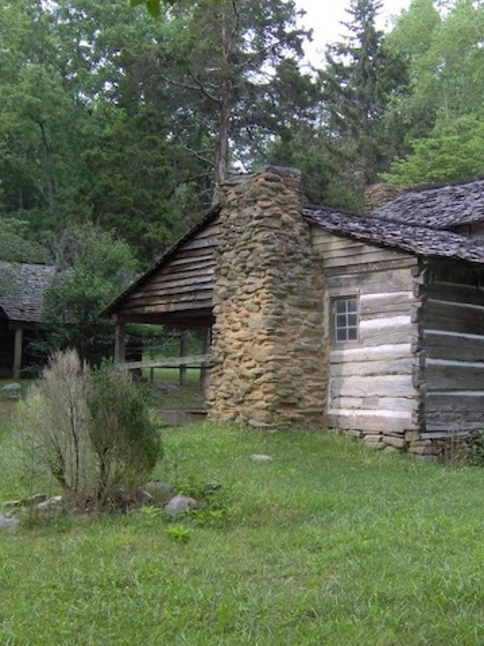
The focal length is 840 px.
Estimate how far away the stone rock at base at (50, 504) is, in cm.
821.9
